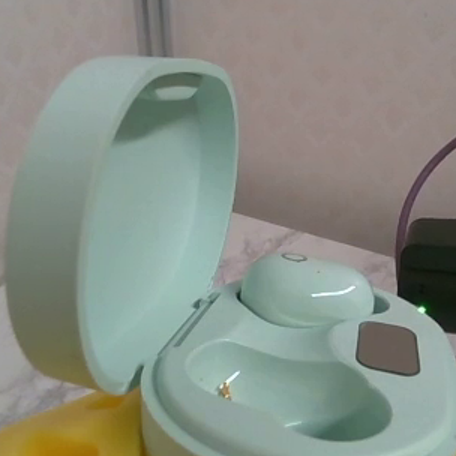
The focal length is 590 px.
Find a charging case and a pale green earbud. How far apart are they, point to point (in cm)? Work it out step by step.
Charging case: pixel (303, 446), depth: about 5.7 cm
Pale green earbud: pixel (293, 291), depth: about 8.7 cm
Difference across the image: about 1.2 cm
Depth difference = 8.7 - 5.7 = 3.0 cm
Distance = sqrt(difference across the image^2 + depth difference^2) = sqrt(1.2^2 + 3.0^2) = 3.2 cm
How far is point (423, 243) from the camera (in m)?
0.351
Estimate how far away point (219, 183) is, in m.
0.106
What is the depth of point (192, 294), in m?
0.098
